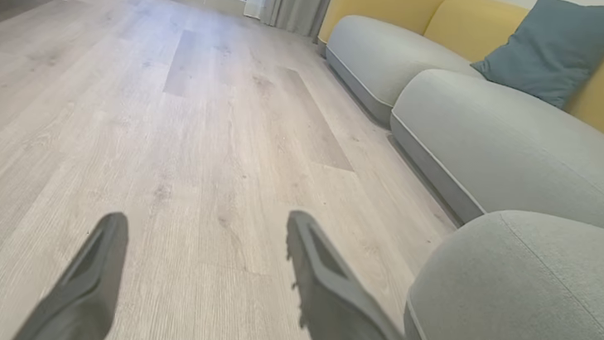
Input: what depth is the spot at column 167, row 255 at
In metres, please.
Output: 0.789 m
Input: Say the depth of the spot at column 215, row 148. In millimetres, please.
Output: 1254 mm
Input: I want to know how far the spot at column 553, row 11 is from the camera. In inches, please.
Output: 76.0 in
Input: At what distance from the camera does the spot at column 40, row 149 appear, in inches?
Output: 36.1 in
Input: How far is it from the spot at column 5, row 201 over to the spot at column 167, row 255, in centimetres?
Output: 35.6 cm
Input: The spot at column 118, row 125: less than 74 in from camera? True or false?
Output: true
